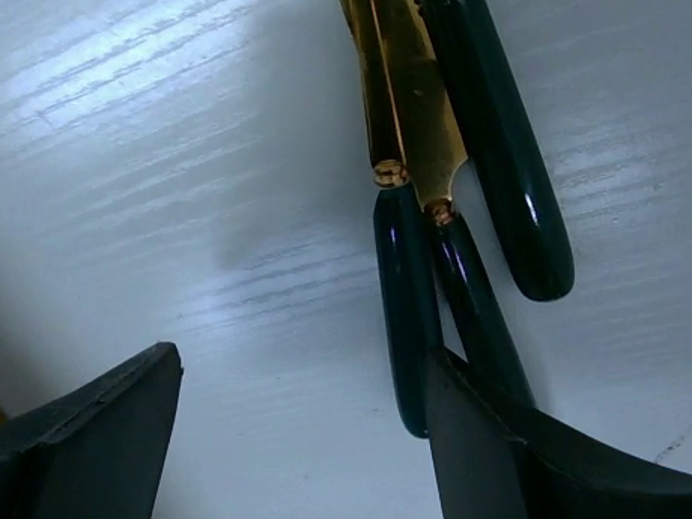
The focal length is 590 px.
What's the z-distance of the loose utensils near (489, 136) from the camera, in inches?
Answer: approximately 5 in
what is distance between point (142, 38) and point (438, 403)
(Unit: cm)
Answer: approximately 11 cm
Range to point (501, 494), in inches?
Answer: approximately 3 in
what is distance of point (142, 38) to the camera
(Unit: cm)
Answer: approximately 13 cm
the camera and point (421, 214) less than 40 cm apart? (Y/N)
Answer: Y
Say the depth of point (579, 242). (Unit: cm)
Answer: approximately 15 cm
